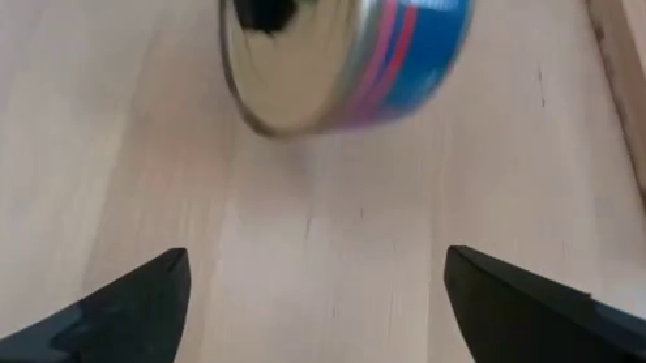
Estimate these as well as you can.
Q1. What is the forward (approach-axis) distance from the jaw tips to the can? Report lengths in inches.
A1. 0.8 in.

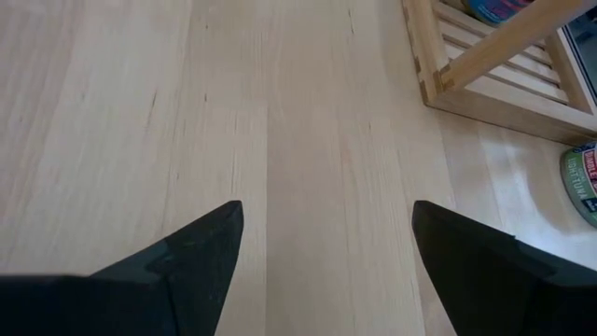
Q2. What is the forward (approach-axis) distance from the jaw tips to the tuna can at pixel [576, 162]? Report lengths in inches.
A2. 6.9 in.

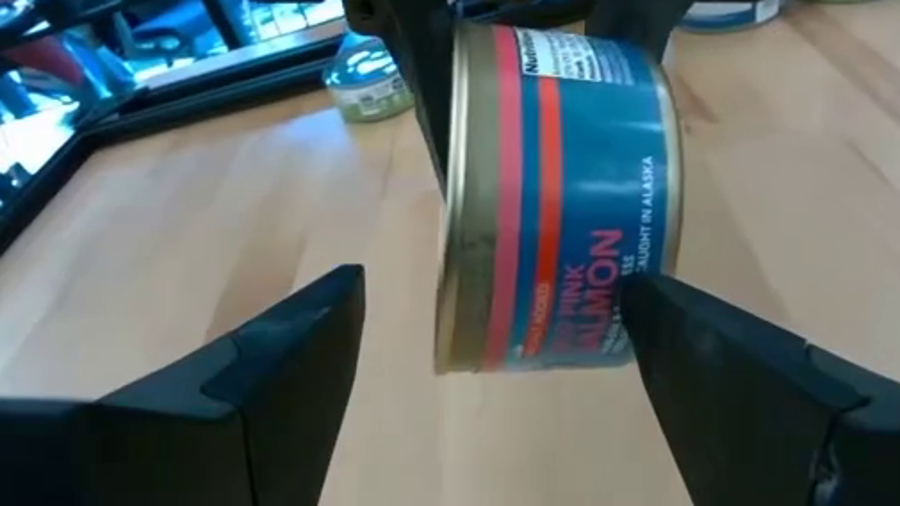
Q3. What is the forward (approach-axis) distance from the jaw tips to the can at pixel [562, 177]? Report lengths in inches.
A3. 0.3 in.

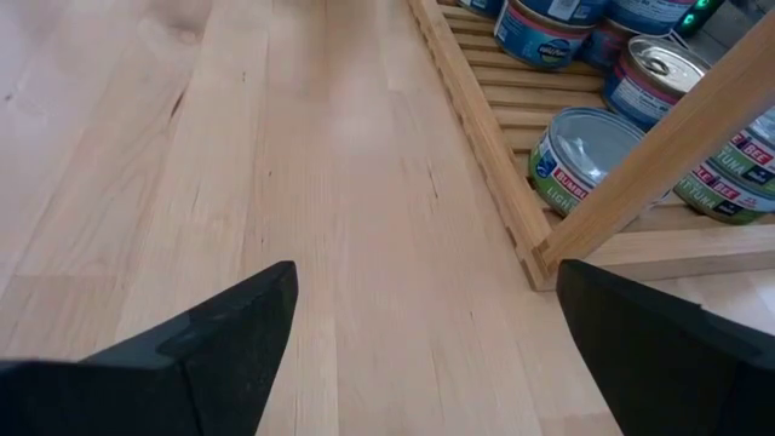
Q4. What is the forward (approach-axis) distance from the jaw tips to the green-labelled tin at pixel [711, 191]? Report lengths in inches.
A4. 6.9 in.

